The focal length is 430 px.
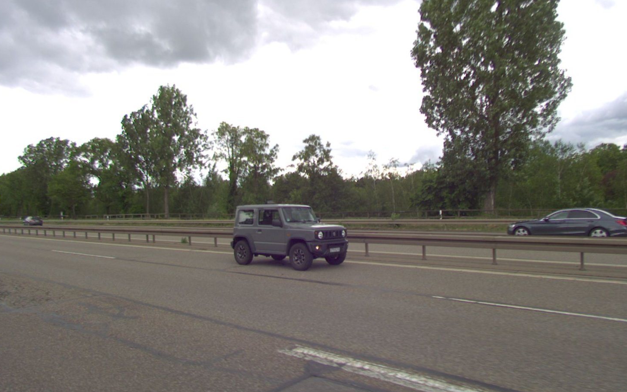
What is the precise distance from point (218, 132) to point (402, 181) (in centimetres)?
2409

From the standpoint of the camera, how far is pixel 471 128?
104 ft

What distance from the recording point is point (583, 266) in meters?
9.93

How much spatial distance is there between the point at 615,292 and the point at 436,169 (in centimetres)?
3720

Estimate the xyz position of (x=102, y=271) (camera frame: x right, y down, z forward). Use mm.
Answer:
(-5518, 1921, 11210)

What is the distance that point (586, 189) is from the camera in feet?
109

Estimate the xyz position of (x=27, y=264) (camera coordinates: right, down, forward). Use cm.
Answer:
(-867, 202, 1304)

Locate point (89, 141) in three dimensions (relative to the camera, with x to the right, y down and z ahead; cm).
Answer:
(-4081, -973, 7900)

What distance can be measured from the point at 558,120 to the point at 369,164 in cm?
1913

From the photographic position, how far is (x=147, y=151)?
198 ft

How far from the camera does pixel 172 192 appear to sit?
7563 centimetres

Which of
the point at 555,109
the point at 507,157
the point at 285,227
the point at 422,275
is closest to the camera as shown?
the point at 422,275

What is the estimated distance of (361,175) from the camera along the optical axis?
45590mm

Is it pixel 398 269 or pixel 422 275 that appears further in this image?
pixel 398 269

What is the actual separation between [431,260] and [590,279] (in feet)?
13.9

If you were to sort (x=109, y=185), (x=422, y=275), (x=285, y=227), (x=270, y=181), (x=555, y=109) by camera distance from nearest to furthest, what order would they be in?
(x=422, y=275), (x=285, y=227), (x=555, y=109), (x=270, y=181), (x=109, y=185)

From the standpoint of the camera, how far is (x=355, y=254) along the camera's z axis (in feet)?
48.4

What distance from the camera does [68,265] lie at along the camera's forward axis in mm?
12837

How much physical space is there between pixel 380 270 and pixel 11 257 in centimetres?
1356

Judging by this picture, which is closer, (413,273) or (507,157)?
(413,273)

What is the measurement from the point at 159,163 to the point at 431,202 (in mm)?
40701

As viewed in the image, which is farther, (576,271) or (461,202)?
(461,202)

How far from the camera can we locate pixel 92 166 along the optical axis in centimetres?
7631
